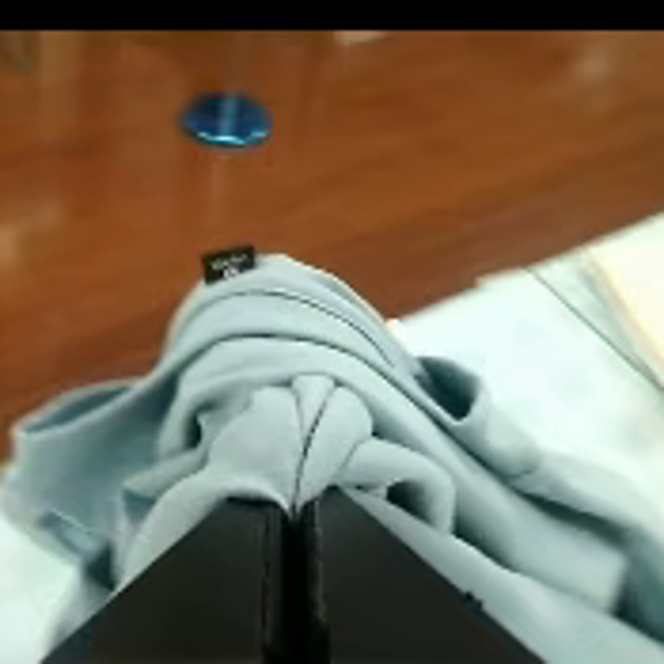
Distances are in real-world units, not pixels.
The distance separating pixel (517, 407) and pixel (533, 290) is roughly 0.173 m.
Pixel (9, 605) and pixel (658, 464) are 0.597 m apart.
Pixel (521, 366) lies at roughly 0.933 m from the camera.
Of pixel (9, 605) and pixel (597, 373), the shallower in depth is pixel (9, 605).
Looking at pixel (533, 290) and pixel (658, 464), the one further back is pixel (533, 290).
